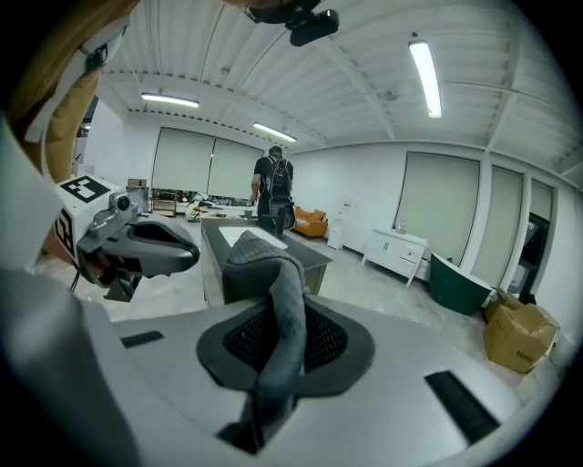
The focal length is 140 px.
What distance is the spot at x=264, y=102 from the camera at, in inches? 90.8 in, roughly.
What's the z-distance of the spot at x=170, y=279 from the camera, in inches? Roughly 44.6 in.
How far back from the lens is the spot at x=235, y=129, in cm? Approximately 387.1 cm.
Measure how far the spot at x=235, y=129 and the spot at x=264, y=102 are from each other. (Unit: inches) I get 84.3 in.
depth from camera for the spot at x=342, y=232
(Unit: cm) About 324.3 cm.
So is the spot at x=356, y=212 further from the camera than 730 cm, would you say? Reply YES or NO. NO
